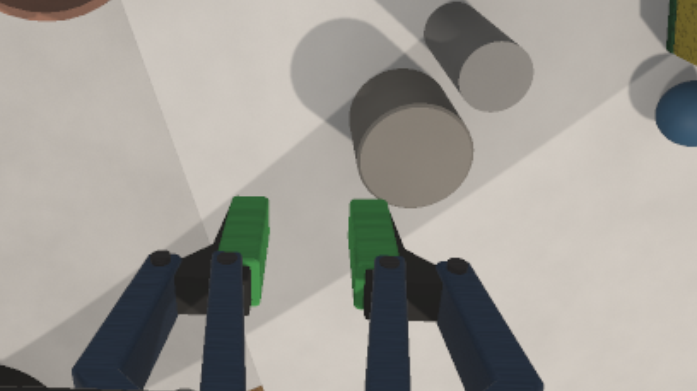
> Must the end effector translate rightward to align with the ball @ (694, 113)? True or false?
true
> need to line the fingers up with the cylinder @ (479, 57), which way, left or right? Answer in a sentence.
Compared with the jaws, the cylinder @ (479, 57) is off to the right.
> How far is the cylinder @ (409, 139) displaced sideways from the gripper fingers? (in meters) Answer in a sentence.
The horizontal offset in the image from the tool tip to the cylinder @ (409, 139) is 0.04 m to the right.
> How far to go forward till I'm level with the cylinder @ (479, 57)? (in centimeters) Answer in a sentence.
For the fingertips to be even with the cylinder @ (479, 57), the arm must advance 8 cm.
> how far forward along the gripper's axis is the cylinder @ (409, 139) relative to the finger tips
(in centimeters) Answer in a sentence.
In the pointing direction, the distance still to close between the jaws and the cylinder @ (409, 139) is 10 cm.
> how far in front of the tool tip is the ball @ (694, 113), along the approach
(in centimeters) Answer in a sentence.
The gripper's remaining advance to be level with the ball @ (694, 113) is 13 cm.
